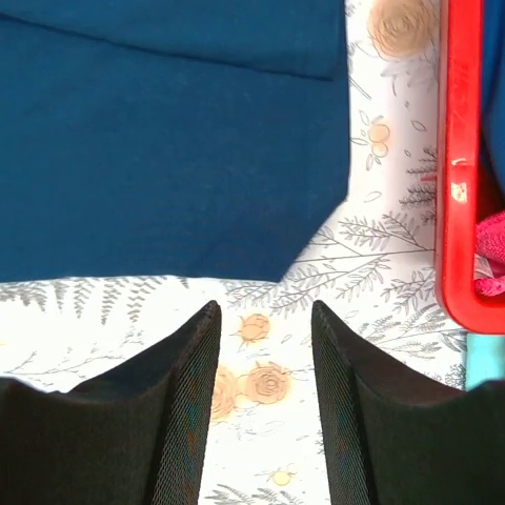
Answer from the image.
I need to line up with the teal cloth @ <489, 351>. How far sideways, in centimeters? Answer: 13.5 cm right or so.
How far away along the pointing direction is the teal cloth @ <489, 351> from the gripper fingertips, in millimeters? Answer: Close to 35 mm.
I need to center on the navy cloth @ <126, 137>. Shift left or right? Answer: Left!
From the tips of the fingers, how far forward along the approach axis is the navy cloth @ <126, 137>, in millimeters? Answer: About 150 mm, forward only.
